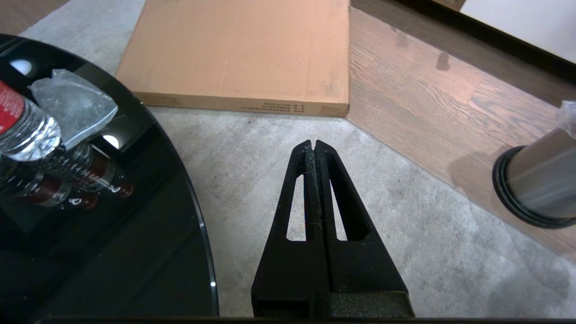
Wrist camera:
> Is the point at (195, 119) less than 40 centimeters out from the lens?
no
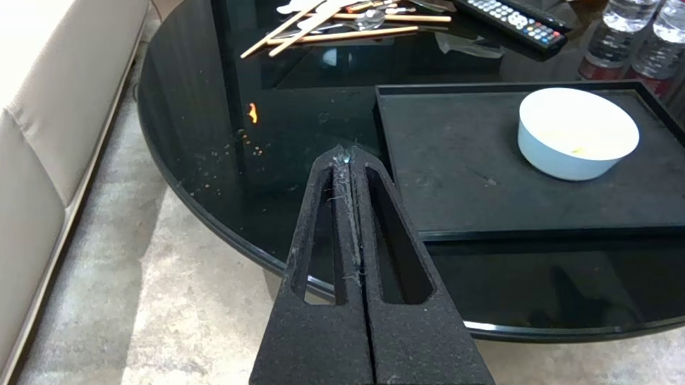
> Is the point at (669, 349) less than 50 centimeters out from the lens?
no
